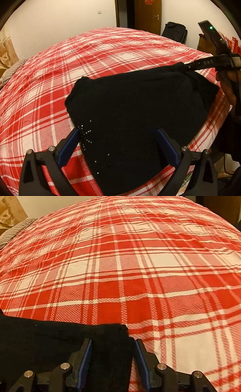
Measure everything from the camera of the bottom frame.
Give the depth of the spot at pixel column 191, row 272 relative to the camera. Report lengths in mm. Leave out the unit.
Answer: 176
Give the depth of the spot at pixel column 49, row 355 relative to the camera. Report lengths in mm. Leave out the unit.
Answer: 126
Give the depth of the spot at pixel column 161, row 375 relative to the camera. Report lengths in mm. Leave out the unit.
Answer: 65
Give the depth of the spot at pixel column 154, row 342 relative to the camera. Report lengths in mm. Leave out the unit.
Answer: 117
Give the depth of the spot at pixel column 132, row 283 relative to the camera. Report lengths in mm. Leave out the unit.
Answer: 182
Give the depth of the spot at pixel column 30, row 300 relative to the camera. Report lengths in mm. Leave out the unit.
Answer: 213
